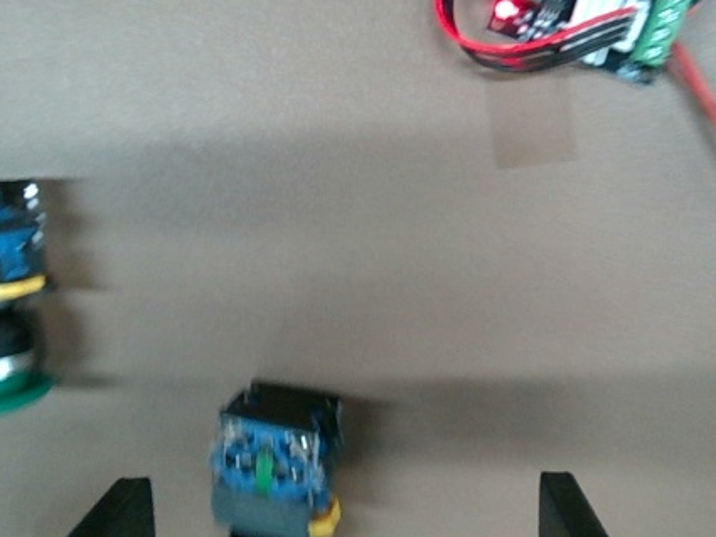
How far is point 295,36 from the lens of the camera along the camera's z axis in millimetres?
199

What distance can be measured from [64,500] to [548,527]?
19.9cm

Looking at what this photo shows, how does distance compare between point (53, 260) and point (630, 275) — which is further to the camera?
point (53, 260)

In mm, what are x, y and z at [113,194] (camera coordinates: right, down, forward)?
(-83, -25, 226)

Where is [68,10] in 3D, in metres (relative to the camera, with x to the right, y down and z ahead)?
(-0.094, -0.084, 0.213)

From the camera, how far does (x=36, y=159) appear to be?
229mm

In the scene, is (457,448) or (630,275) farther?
(457,448)

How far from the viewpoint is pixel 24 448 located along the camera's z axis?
0.26 meters

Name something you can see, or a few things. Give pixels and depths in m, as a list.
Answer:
- yellow-capped button (268,505): 0.207 m

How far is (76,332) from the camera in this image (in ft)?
0.80

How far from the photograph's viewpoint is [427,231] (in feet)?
0.67

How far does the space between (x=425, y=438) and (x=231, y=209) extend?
3.94 inches

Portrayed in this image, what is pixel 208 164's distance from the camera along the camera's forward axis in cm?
21.5

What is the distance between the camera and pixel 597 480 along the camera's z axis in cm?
21.0

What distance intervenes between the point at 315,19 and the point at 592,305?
12.1 centimetres

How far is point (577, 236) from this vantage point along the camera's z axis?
0.19 metres

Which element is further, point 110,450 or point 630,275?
point 110,450

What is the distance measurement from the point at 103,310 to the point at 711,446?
20.8 centimetres
